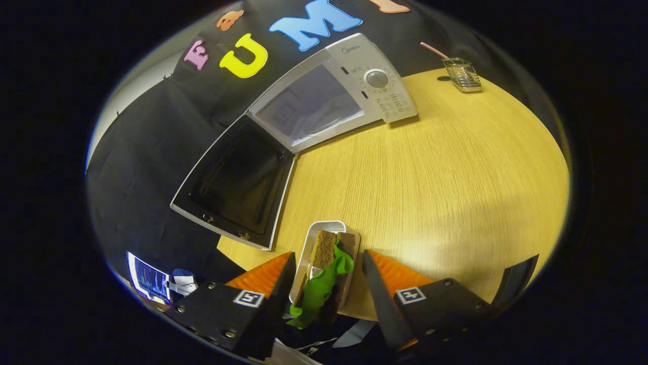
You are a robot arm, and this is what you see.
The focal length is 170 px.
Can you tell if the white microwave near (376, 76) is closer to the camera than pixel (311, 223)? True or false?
true

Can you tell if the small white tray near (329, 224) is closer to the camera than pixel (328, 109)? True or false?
true

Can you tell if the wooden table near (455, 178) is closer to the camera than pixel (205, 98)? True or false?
true

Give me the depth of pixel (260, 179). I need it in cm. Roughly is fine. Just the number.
39

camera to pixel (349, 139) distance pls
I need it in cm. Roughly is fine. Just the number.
41

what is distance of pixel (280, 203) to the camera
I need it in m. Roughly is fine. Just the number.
0.42

